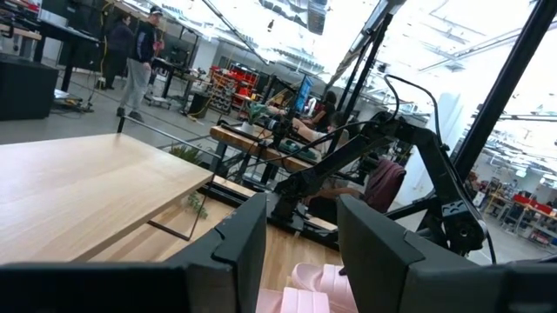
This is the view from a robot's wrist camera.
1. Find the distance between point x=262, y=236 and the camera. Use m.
0.092 m
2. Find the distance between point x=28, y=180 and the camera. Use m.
0.286 m
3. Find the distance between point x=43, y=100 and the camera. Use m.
2.878 m
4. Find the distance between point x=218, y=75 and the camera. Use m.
5.046 m
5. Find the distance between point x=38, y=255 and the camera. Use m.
0.207 m
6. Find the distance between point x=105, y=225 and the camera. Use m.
0.268 m
